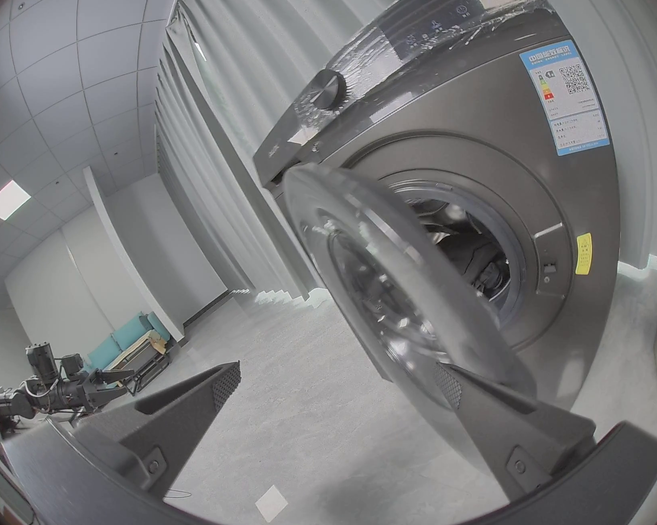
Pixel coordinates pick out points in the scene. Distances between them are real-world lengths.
Q: What's the distance between point <162, 324> and point <254, 442>?
A: 2522 millimetres.
Q: I'd like the distance from the camera to point <182, 148>.
A: 1611 millimetres.
Q: I'd like the distance from the camera to point <511, 193>.
A: 186 millimetres.
Q: From where this photo was taken, how far away is point <254, 442>?
A: 672 millimetres.
Q: Are the camera and point <259, 343> less than 940 millimetres apart?
A: No.
Q: What's the depth to point <471, 268>?
A: 405 millimetres.
Q: Find the distance between point <162, 324> and the camera.
A: 2301 millimetres.
